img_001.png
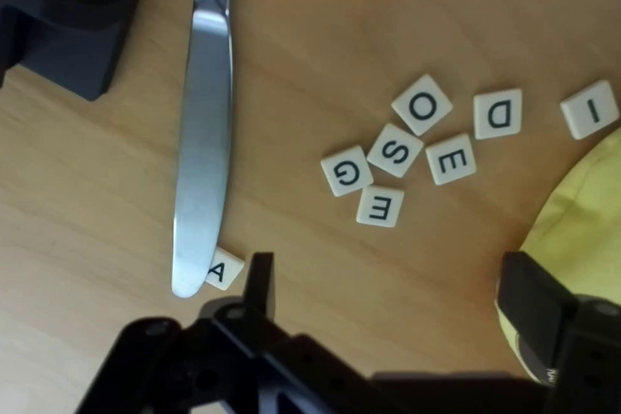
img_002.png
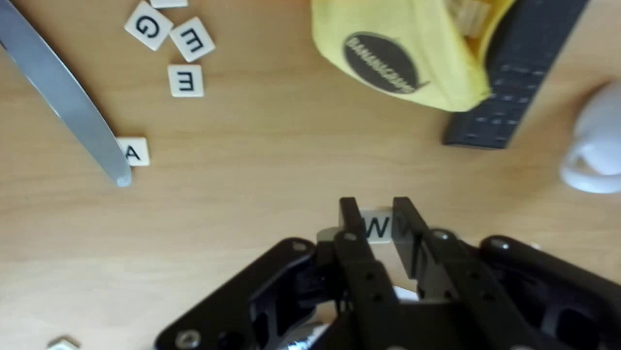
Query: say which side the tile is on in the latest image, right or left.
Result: left
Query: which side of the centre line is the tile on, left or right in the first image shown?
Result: right
